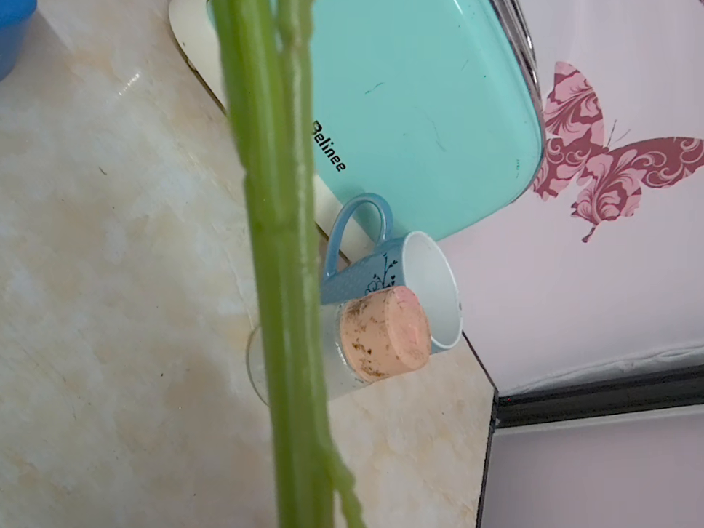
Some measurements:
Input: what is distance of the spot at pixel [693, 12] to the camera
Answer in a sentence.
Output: The depth is 46.1 centimetres.
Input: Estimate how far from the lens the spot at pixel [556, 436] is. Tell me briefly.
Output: Roughly 65.4 centimetres.
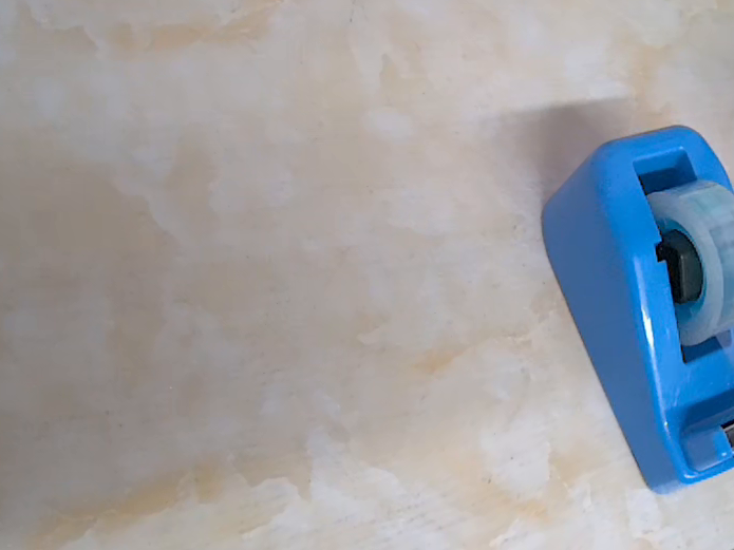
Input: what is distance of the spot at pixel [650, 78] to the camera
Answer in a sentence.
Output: The depth is 30.3 centimetres.
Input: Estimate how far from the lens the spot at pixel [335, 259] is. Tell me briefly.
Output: Roughly 26.4 centimetres.
